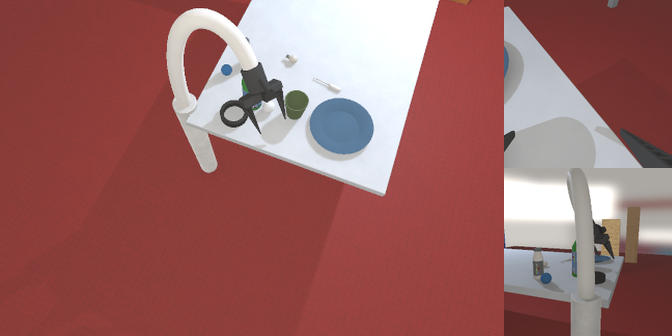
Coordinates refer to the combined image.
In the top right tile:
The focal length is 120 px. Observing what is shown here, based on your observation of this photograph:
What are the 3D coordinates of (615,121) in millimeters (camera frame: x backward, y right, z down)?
(-844, 174, 242)

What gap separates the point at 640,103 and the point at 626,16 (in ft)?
4.090

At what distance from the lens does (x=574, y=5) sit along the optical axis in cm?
166.3

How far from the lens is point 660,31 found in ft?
5.048

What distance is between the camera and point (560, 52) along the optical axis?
112.4 cm

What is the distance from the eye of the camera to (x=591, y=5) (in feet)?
5.606

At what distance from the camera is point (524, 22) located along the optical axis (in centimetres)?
131.9

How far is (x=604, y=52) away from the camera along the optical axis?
3.955 ft

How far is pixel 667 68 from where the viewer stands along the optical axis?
1.197m

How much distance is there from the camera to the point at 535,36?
120.1 centimetres

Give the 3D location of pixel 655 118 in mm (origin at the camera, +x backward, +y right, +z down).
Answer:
(-898, 442, 232)

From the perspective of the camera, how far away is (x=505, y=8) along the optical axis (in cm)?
34.3

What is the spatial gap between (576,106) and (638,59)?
3.753 feet

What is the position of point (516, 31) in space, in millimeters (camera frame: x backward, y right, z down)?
(-292, -180, -133)
